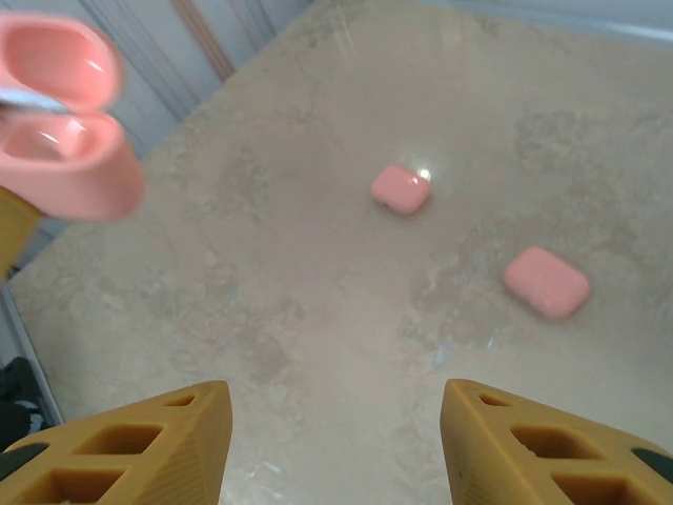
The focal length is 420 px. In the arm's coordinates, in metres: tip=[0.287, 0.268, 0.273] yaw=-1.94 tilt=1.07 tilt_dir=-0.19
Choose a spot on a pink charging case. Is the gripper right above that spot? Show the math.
Pink charging case: at (70, 163)
Going straight down, the gripper lands at: (445, 481)
Offset right in the image: about -0.056 m
Offset up in the image: about 0.051 m
Image right, in the arm's axes = (cos(yaw), sin(yaw)) = (cos(-1.94), sin(-1.94)) = (-0.361, -0.933)
Image up, in the arm's axes = (-sin(yaw), cos(yaw)) = (0.933, -0.361)
Move = offset right * image right + offset up * image up = -0.056 * (-0.361, -0.933) + 0.051 * (0.933, -0.361) = (0.068, 0.034) m
New position = tip + move = (0.287, 0.268) + (0.068, 0.034) = (0.355, 0.302) m
Length of the move = sqrt(0.068^2 + 0.034^2) = 0.076 m
Lined up (within 0.02 m)? 0.076 >= 0.02, so no
